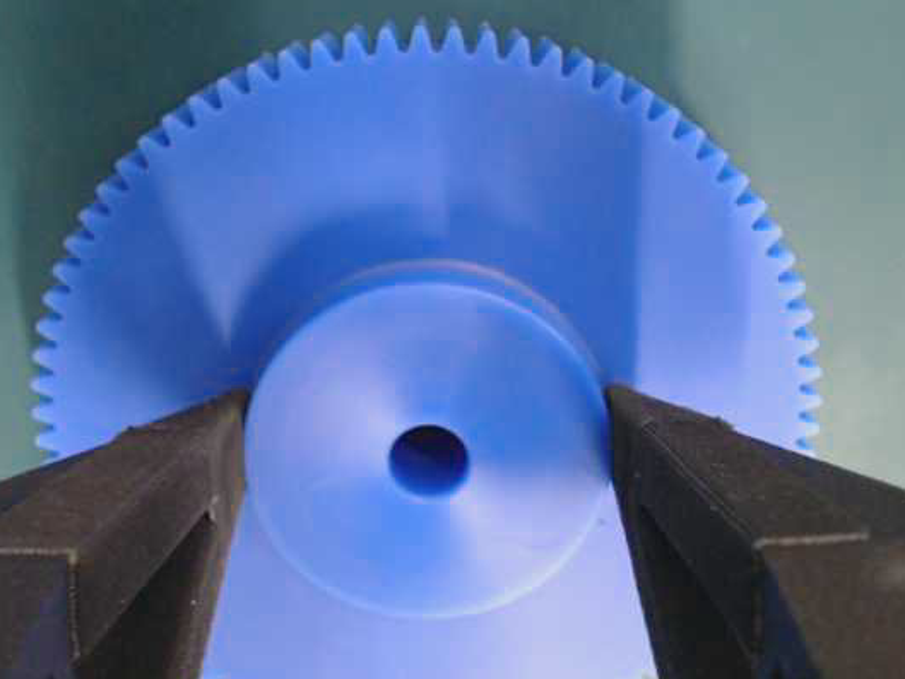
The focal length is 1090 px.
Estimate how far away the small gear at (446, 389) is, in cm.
17.6
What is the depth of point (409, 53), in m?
0.153
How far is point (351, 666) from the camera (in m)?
0.184
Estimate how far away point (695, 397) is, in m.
0.171
